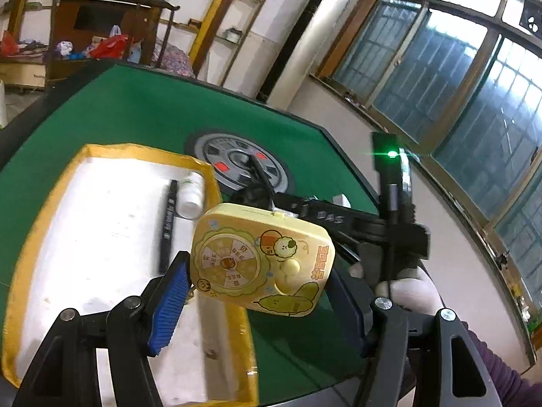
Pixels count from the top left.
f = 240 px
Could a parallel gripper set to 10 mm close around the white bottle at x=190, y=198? no
